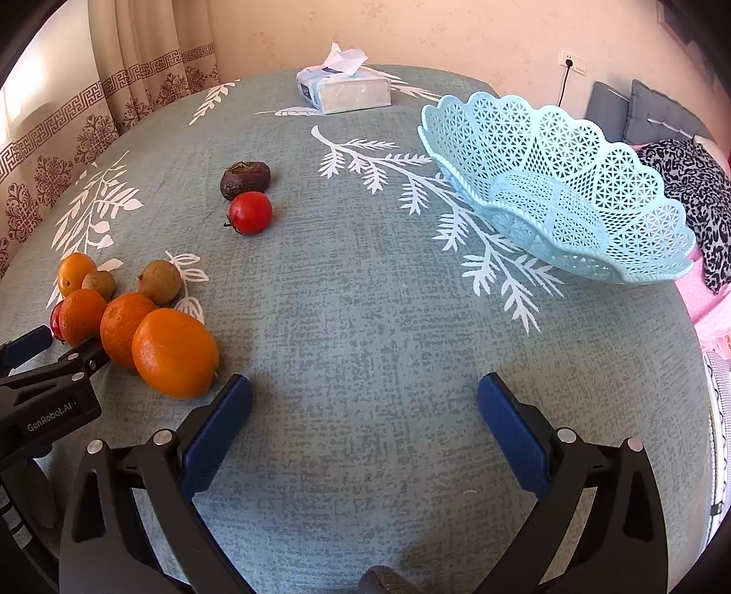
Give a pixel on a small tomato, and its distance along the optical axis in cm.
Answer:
(249, 213), 15.6 cm

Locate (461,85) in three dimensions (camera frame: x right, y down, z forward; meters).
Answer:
(0.173, -0.372, 0.363)

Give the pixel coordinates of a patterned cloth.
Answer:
(695,192)

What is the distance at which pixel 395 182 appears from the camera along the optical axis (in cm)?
19.5

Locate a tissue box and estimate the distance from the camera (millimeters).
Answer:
(343, 90), 264 millimeters

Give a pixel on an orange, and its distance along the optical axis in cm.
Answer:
(175, 352), 9.2 cm

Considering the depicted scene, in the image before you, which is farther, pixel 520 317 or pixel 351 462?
pixel 520 317

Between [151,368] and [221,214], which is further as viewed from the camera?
[221,214]

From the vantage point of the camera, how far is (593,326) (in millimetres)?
122

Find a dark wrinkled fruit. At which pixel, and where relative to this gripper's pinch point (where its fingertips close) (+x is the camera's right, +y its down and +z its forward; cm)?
(245, 179), offset (-8.6, -12.3, 4.9)

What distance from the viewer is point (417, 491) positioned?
0.09 m

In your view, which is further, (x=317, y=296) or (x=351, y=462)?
(x=317, y=296)

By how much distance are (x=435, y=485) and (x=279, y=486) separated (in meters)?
0.06

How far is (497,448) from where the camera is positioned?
0.09 metres

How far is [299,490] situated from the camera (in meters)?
0.09

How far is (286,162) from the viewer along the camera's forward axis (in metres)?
0.22

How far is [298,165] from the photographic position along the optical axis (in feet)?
0.70

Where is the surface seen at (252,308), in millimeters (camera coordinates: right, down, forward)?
(-55, 4, 136)

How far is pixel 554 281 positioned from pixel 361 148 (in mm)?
190

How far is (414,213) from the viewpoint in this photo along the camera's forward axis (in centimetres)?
17.4

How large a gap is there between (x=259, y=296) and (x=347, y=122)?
0.756ft

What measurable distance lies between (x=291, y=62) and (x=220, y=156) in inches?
37.62

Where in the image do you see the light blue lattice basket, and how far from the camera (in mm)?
(571, 220), 163 mm
